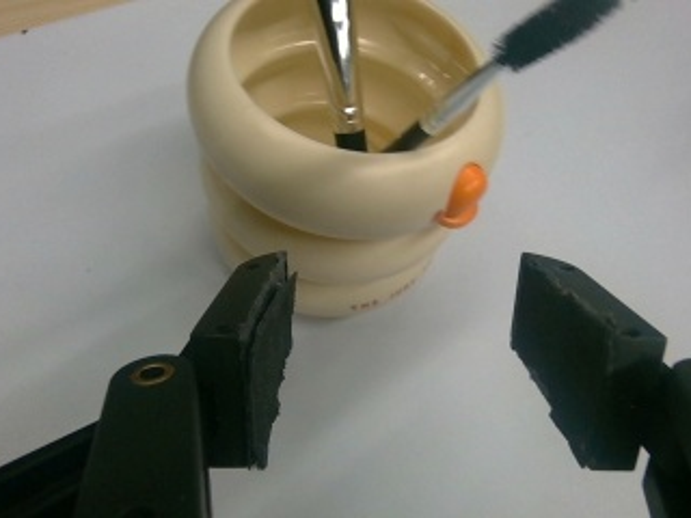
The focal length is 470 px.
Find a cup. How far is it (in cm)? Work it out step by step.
Position in the image: (361, 210)
Edge pixels: (206, 158), (493, 158)
Apparent size = 493 - 206 = 287 px
True size: about 8.5 cm
Depth = focal length * true size / apparent size = 470 * 8.5 / 287 = 13.9 cm
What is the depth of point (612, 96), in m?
0.318
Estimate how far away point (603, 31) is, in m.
0.350
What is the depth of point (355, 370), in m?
0.202
